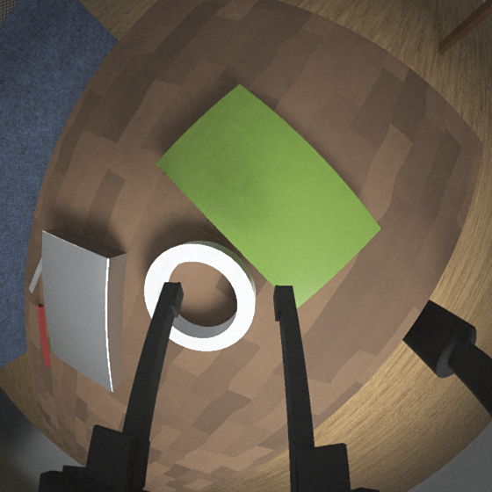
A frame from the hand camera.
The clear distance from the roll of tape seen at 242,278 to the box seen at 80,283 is 39 mm.
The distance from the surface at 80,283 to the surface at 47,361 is 279 mm.
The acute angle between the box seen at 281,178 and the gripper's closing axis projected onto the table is 45°.
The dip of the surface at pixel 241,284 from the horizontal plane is 0°.
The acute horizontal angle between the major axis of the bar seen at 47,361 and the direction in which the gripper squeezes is 70°.
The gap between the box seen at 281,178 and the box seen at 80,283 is 95 mm.
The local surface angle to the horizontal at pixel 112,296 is 90°.
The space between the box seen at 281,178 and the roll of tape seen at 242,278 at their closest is 9 mm.
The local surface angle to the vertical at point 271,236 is 90°.
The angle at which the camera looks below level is 81°.
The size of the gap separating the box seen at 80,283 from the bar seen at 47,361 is 54 mm.
